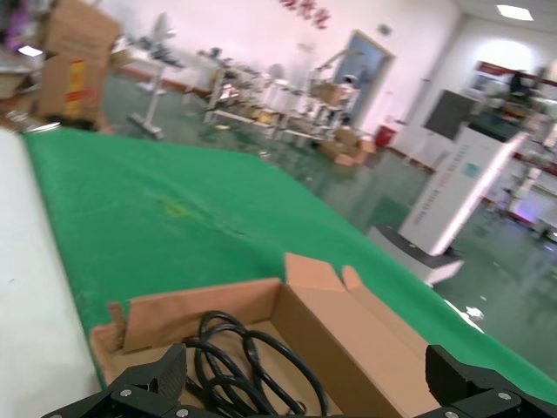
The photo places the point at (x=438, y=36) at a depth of 6.30 m.
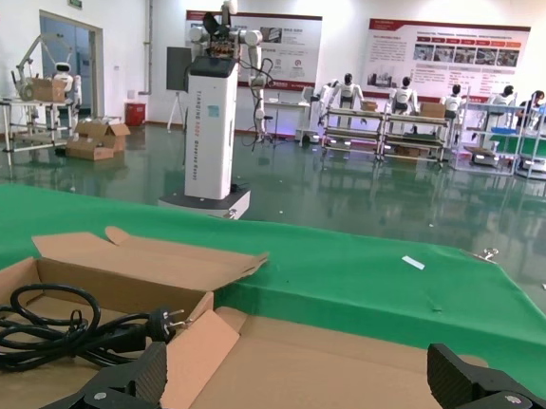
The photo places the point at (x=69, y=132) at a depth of 4.98 m.
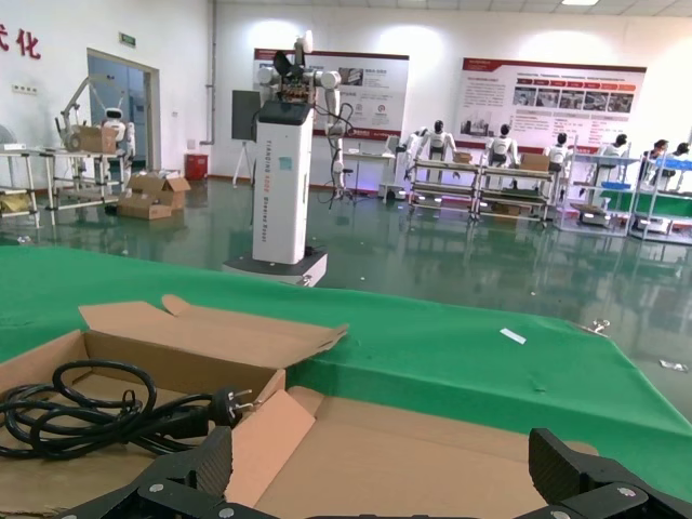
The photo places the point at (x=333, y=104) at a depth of 2.65 m.
